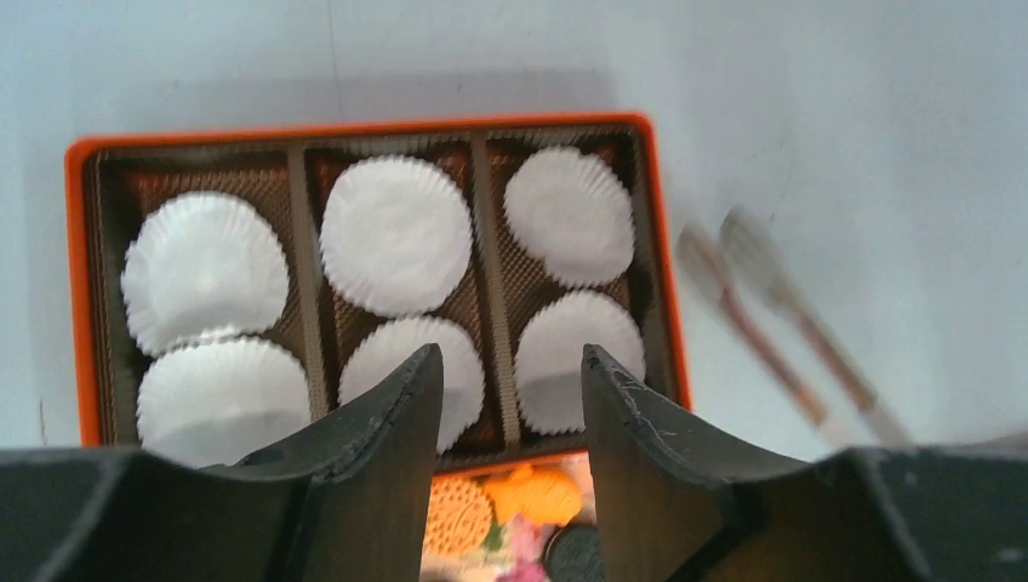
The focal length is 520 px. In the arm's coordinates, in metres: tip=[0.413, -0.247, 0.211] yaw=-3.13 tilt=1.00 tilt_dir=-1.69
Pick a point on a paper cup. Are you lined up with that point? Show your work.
Paper cup: at (205, 275)
Spot straight below the gripper: (456, 352)
Error right in the picture ≈ -0.151 m
Error up in the picture ≈ 0.047 m
Picture right, in the arm's axes = (cos(yaw), sin(yaw)) = (cos(-3.13), sin(-3.13)) = (-1.000, -0.012)
Picture up, in the arm's axes = (-sin(yaw), cos(yaw)) = (0.012, -1.000)
Move = error right · picture right + error up · picture up = -0.151 · (-1.000, -0.012) + 0.047 · (0.012, -1.000) = (0.152, -0.045) m
Goal = tip + move = (0.413, -0.247) + (0.152, -0.045) = (0.565, -0.292) m
Length of the move = √(0.152² + (-0.045)²) = 0.159 m
Lined up (within 0.02 m)? 0.159 ≥ 0.02, so no
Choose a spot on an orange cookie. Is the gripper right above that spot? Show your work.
Orange cookie: at (458, 524)
Spot straight below the gripper: (456, 352)
Error right in the picture ≈ 0.001 m
Error up in the picture ≈ -0.106 m
Picture right, in the arm's axes = (cos(yaw), sin(yaw)) = (cos(-3.13), sin(-3.13)) = (-1.000, -0.012)
Picture up, in the arm's axes = (-sin(yaw), cos(yaw)) = (0.012, -1.000)
Move = error right · picture right + error up · picture up = 0.001 · (-1.000, -0.012) + (-0.106) · (0.012, -1.000) = (-0.002, 0.106) m
Goal = tip + move = (0.413, -0.247) + (-0.002, 0.106) = (0.411, -0.141) m
Length of the move = √((-0.002)² + 0.106²) = 0.106 m
Lined up (within 0.02 m)? 0.106 ≥ 0.02, so no
